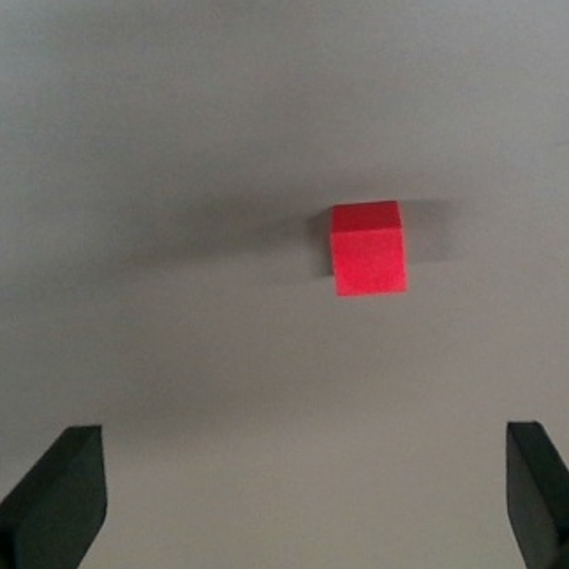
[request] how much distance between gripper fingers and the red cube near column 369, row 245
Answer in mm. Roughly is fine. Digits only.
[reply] 172
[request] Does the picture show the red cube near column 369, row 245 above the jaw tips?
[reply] yes
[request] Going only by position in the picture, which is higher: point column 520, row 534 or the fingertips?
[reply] the fingertips
